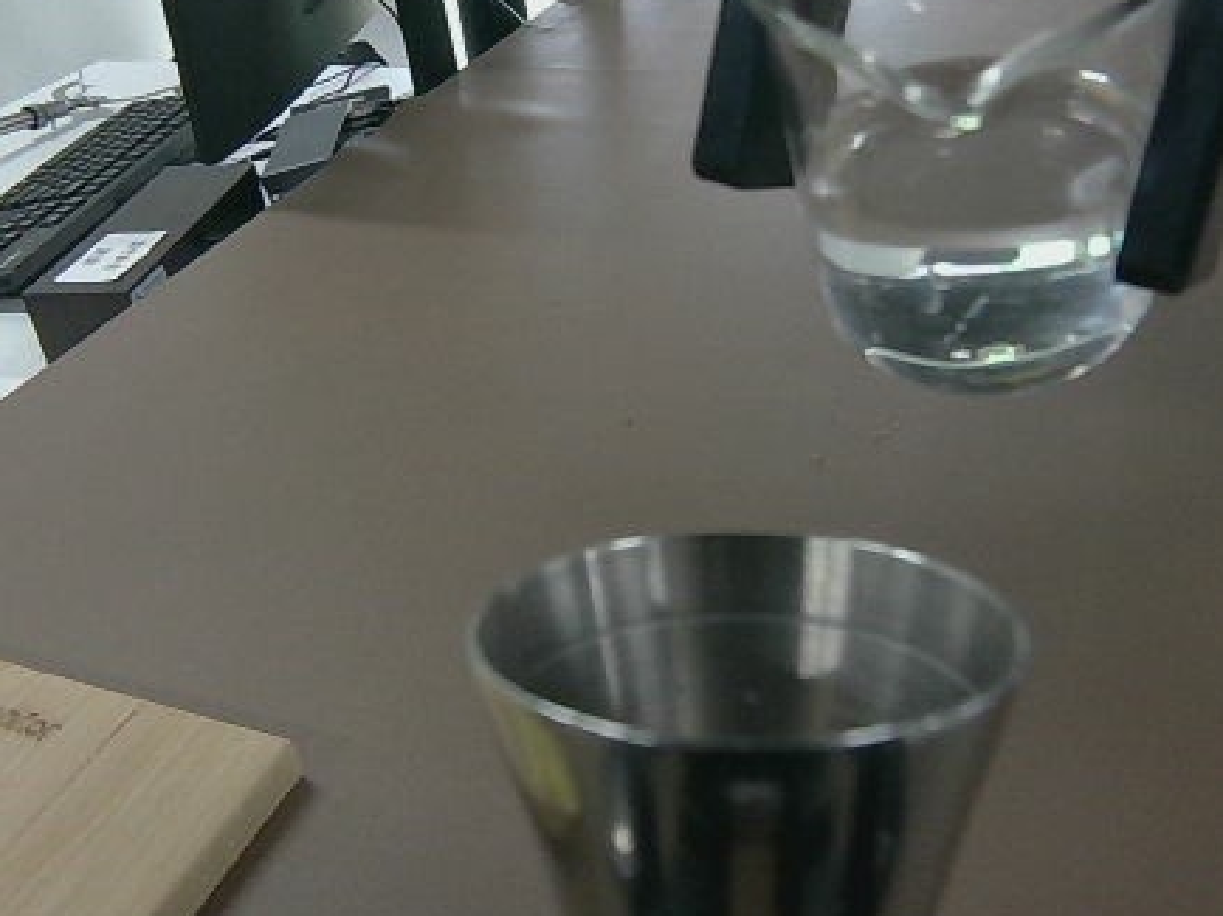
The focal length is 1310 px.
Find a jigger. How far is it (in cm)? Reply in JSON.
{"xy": [838, 686], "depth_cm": 12.9}
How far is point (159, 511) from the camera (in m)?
0.597
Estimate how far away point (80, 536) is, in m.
0.586
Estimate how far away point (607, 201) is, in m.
0.850
